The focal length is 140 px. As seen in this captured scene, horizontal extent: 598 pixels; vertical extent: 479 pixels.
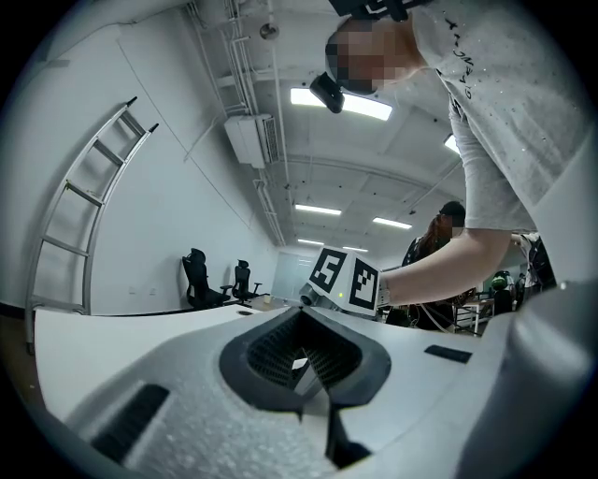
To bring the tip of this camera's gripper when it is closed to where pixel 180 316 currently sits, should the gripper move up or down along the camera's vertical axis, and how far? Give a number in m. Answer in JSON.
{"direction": "down", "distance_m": 0.129}

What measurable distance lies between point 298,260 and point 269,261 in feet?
4.366

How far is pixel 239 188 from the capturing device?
3.037 meters

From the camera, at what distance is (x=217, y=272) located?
2.661m

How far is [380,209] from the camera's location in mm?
4394

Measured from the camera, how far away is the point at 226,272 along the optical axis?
3.042 meters

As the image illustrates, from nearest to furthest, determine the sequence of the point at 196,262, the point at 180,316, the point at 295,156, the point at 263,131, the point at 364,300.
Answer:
1. the point at 364,300
2. the point at 180,316
3. the point at 196,262
4. the point at 263,131
5. the point at 295,156

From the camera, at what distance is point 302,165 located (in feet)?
10.720

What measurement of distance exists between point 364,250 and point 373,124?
5697mm

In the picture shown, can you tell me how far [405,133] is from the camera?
182.8 centimetres

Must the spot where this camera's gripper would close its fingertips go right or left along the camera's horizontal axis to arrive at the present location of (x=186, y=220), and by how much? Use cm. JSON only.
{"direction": "left", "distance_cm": 161.1}

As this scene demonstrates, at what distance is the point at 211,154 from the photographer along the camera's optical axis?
6.114 feet

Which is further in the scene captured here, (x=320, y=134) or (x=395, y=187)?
(x=395, y=187)

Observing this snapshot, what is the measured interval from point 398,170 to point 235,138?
11.055 feet

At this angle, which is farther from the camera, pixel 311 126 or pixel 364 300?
pixel 311 126

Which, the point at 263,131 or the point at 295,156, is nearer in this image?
the point at 263,131

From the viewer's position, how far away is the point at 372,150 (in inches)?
93.37

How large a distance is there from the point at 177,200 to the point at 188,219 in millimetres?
347

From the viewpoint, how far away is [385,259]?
6.068 meters

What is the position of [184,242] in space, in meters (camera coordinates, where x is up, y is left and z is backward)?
(-0.068, 1.657, -1.715)

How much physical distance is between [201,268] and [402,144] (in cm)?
396.5

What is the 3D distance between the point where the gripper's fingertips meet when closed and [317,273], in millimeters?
91

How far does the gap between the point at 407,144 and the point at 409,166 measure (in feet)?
1.893

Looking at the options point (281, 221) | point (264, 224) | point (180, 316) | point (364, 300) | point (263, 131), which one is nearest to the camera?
point (364, 300)

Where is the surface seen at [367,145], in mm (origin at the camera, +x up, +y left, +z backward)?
(1807, -1335, -2302)

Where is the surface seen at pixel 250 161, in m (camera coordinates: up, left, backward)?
(1.459, 0.916, -2.414)

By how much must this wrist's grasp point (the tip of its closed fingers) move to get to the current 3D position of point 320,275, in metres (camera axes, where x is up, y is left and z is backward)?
(0.001, -0.021, -0.081)
